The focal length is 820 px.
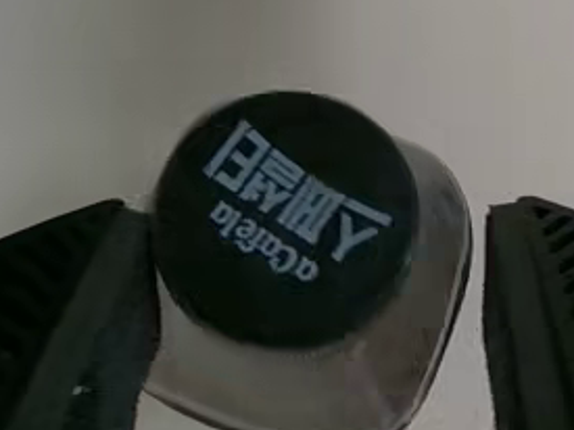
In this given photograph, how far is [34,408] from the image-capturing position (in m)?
0.09

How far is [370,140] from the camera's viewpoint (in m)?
0.12

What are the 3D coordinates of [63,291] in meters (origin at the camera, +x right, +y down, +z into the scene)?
(-0.027, 0.009, 0.106)

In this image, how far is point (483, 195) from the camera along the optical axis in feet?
0.92

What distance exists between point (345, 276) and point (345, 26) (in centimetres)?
19.7

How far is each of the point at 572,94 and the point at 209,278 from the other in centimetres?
21.1

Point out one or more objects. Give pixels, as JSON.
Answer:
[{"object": "black-capped coffee bottle", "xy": [374, 380]}]

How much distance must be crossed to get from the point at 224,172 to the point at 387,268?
0.03 meters

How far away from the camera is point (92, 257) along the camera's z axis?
11.2cm

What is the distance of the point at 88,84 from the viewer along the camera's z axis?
29.7 cm

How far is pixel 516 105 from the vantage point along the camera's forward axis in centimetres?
28.6

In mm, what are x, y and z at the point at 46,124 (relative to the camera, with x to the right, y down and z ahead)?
(-83, -33, 295)

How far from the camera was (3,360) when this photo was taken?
0.09 metres

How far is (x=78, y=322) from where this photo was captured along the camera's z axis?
0.329 ft
